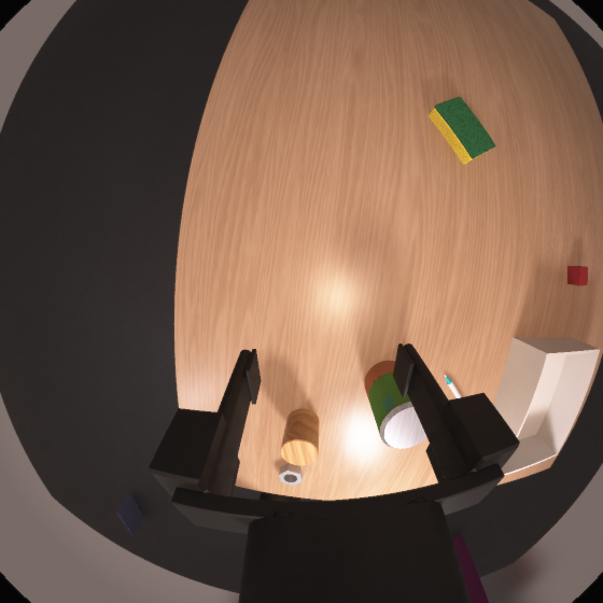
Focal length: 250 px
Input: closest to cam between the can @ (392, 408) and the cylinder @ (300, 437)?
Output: The closer one is the can.
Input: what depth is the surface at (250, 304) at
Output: Approximately 344 mm.
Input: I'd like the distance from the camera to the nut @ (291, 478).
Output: About 381 mm from the camera.
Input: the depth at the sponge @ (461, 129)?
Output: About 248 mm.
